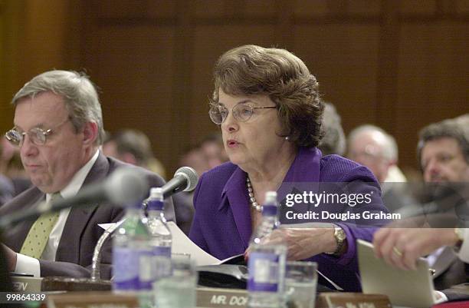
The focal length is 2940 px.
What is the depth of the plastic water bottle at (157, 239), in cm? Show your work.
Edges: (154, 187), (164, 276)
Real size across the view ~ 16.0 cm
Apparent size = sqrt((164 - 154)**2 + (276 - 187)**2) = 90 px
Depth = focal length * real size / apparent size = 2940 * 16.0 / 90 = 522.7 cm
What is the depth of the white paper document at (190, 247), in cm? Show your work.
Edges: (167, 222), (218, 264)
Real size across the view ~ 12.3 cm
Apparent size = sqrt((218 - 167)**2 + (264 - 222)**2) = 66 px
Depth = focal length * real size / apparent size = 2940 * 12.3 / 66 = 547.9 cm
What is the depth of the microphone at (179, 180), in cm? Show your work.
Edges: (161, 187), (198, 179)
Real size across the view ~ 7.1 cm
Apparent size = sqrt((198 - 161)**2 + (187 - 179)**2) = 38 px
Depth = focal length * real size / apparent size = 2940 * 7.1 / 38 = 549.3 cm
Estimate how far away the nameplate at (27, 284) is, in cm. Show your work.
Edges: (13, 284), (41, 285)
Real size across the view ~ 5.1 cm
Apparent size = sqrt((41 - 13)**2 + (285 - 284)**2) = 28 px
Depth = focal length * real size / apparent size = 2940 * 5.1 / 28 = 535.5 cm
